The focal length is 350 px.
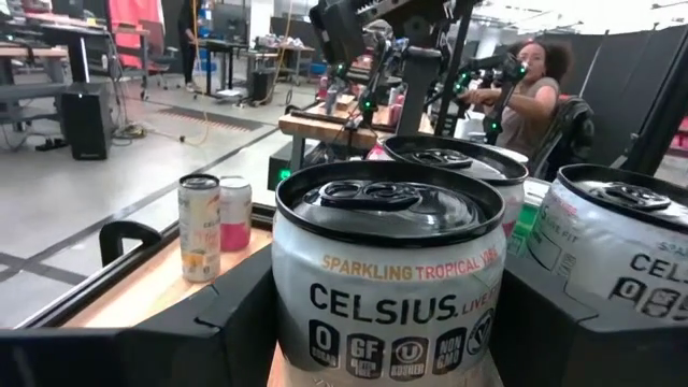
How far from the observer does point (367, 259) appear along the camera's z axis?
2.56 inches

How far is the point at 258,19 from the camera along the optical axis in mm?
5331

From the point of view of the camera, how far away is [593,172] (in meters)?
0.137

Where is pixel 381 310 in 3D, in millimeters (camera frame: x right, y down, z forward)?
(7, 22, 66)

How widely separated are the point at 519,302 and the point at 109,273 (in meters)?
0.574

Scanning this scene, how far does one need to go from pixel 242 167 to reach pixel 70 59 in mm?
2013

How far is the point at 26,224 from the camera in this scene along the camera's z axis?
2023 mm

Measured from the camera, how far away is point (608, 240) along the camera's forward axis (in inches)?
4.14

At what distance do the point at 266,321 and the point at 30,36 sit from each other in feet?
13.984

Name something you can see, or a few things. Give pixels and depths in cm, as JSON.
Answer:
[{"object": "white can", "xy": [387, 273], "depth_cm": 6.5}]

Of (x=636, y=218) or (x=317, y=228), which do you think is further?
(x=636, y=218)

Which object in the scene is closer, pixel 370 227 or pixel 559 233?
pixel 370 227

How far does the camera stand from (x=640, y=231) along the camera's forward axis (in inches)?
4.05

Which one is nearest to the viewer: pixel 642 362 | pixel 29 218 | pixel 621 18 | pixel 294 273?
pixel 642 362

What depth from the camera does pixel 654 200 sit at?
0.384 feet

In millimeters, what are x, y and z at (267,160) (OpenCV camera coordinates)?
(-826, -374, 3642)

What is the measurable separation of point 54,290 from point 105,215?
0.748 metres

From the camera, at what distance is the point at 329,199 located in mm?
81
